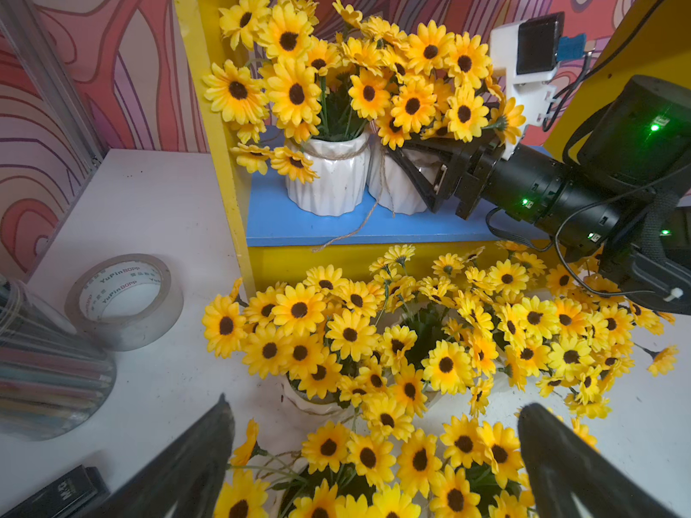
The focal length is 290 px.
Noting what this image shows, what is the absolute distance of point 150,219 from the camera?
0.479m

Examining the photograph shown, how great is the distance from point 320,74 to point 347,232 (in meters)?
0.141

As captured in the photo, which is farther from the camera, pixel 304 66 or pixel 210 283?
pixel 210 283

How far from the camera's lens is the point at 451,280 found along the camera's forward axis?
13.54 inches

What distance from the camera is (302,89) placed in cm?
19.4

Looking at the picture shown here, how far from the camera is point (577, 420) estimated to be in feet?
0.654

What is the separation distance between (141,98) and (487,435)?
685 millimetres

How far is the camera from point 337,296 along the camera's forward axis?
23.2 centimetres

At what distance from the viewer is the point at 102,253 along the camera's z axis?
17.09 inches

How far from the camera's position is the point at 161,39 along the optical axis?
1.586 ft

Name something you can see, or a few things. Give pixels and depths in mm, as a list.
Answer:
- tape roll [125,300]: 396 mm

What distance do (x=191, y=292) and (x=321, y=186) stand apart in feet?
0.802

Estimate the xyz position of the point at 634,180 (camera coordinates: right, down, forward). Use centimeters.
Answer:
(20.9, -5.3, 18.8)

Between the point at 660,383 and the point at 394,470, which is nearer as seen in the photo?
the point at 394,470

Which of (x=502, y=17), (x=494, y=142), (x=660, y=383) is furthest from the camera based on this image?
(x=502, y=17)

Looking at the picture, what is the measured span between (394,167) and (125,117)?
0.537 metres

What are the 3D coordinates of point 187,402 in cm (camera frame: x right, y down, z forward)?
(-16.7, 14.4, 33.2)

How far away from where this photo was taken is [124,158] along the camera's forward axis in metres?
0.558
